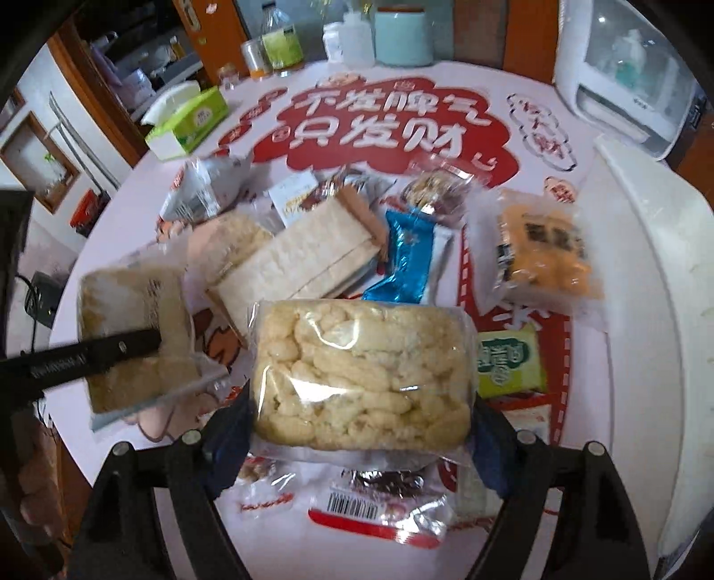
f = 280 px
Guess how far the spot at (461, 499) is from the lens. 133 mm
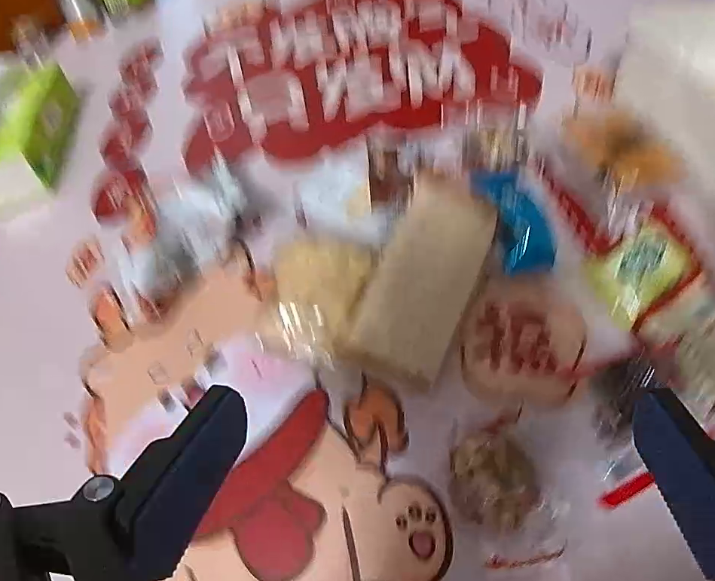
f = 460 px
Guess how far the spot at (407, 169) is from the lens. 303 mm
